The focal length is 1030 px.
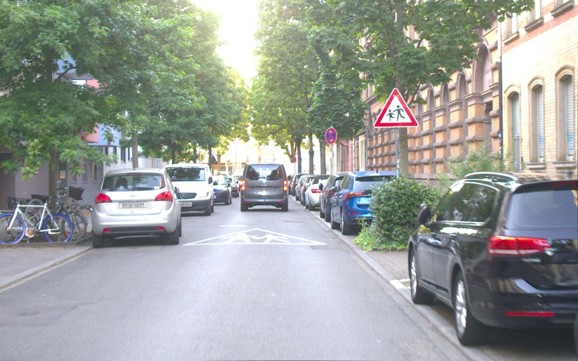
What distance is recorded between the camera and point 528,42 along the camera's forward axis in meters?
26.3

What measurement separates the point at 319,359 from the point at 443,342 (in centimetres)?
156

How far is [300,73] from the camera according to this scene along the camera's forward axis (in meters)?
54.4

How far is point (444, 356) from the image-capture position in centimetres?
870

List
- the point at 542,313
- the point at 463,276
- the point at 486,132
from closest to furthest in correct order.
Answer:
the point at 542,313
the point at 463,276
the point at 486,132

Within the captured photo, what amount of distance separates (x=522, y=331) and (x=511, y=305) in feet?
0.68

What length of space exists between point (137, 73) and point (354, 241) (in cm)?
612

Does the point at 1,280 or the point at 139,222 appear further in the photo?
the point at 139,222

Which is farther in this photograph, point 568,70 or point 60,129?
point 568,70

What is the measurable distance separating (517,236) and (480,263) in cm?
35

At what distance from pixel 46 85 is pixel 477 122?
15.2 meters

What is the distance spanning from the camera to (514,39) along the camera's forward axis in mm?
27881

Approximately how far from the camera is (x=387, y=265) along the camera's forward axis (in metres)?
16.7

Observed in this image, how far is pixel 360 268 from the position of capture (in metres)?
16.4

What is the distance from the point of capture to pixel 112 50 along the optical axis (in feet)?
78.9

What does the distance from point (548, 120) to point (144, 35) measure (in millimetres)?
10012

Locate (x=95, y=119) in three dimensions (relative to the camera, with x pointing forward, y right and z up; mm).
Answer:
(21090, -3922, 1165)

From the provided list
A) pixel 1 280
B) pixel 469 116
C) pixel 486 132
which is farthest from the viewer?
pixel 469 116

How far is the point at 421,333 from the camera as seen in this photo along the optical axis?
9904 mm

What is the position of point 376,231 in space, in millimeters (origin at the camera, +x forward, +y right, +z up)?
(20802, 1799, -1101)

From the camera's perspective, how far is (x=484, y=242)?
794cm

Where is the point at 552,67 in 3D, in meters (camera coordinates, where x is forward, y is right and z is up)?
(24.06, 6.20, 2.53)

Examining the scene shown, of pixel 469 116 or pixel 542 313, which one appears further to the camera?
pixel 469 116
